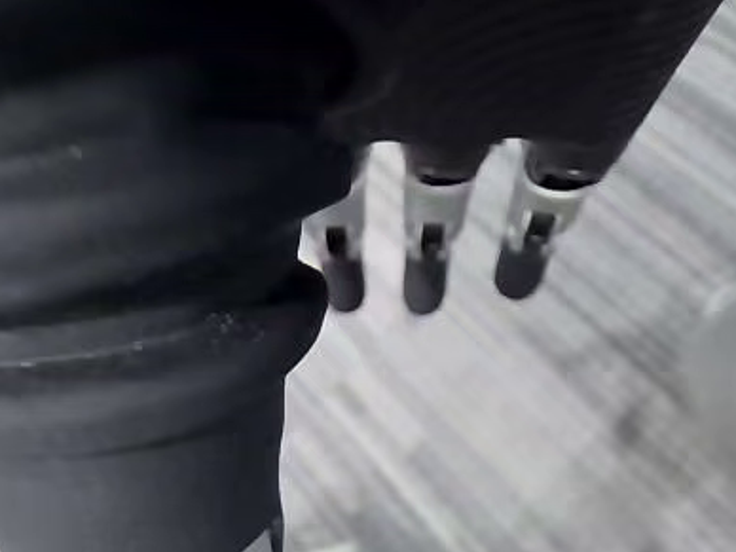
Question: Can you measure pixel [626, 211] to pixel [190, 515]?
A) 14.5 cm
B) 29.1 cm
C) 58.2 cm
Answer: C) 58.2 cm

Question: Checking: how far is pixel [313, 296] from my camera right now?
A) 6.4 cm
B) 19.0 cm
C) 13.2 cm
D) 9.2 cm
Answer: A) 6.4 cm

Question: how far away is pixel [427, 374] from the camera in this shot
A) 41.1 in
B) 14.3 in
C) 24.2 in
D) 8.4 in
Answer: C) 24.2 in

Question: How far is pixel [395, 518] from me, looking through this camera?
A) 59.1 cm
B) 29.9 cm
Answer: A) 59.1 cm

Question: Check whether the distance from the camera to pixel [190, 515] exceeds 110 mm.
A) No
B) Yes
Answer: A) No

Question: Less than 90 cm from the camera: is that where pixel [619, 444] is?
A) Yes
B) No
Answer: A) Yes

